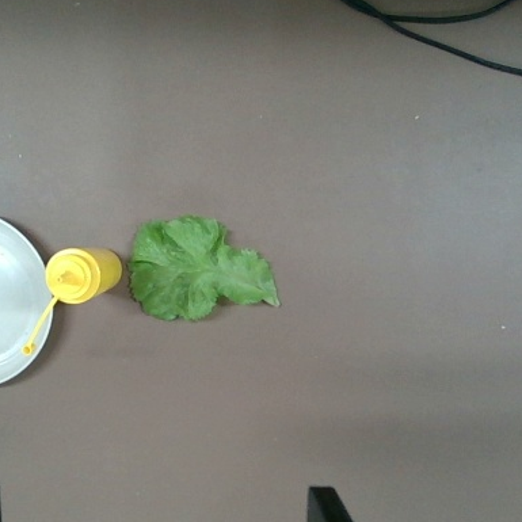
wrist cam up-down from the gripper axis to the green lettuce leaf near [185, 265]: Up 0.06 m
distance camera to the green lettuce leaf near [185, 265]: 0.56 m
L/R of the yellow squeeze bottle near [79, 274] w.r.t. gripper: Left
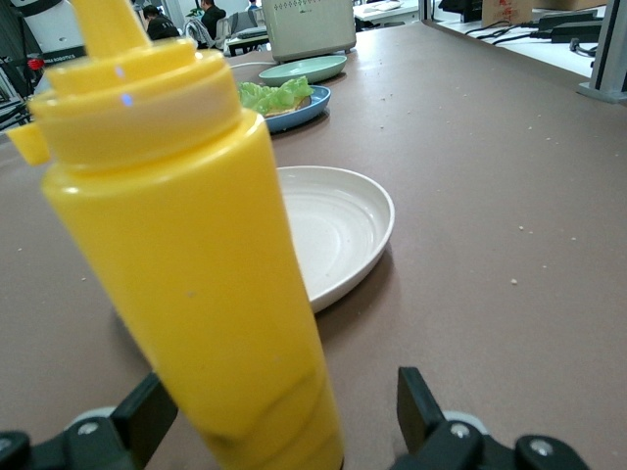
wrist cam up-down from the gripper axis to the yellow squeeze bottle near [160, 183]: Up 0.08 m
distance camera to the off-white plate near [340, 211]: 0.30 m
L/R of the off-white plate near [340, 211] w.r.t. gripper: Right
